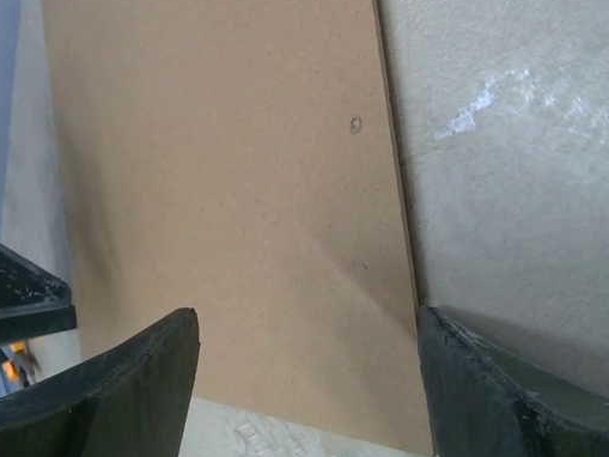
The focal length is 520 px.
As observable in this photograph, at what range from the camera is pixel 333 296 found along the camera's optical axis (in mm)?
180

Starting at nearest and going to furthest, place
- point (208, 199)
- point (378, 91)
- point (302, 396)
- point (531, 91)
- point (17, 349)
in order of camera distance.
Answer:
1. point (531, 91)
2. point (378, 91)
3. point (302, 396)
4. point (208, 199)
5. point (17, 349)

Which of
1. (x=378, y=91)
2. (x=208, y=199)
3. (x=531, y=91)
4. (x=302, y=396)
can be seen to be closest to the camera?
(x=531, y=91)

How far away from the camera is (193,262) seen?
0.248 metres

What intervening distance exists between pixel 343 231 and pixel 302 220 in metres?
0.021

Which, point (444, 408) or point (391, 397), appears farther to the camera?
point (391, 397)

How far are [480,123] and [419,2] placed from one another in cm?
4.0

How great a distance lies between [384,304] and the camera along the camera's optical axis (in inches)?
6.42

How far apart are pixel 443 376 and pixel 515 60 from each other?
78mm

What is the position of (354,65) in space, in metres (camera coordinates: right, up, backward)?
(0.016, 0.052, -0.164)

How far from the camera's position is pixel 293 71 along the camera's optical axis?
0.609ft

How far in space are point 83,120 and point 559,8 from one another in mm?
304

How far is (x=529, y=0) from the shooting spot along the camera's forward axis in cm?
12.2

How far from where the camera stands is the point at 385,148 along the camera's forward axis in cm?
15.7

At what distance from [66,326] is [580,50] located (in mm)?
367

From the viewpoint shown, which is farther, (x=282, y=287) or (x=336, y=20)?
(x=282, y=287)

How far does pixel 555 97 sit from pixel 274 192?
107 mm

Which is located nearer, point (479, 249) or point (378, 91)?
point (479, 249)

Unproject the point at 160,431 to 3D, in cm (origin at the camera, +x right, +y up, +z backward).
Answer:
(-3.0, -4.3, -11.0)

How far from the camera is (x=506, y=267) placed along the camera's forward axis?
5.20 inches

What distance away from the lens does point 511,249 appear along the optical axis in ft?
0.430

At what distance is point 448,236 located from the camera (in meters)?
0.145

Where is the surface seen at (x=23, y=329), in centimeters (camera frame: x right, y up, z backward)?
(-19.6, -7.1, -36.3)
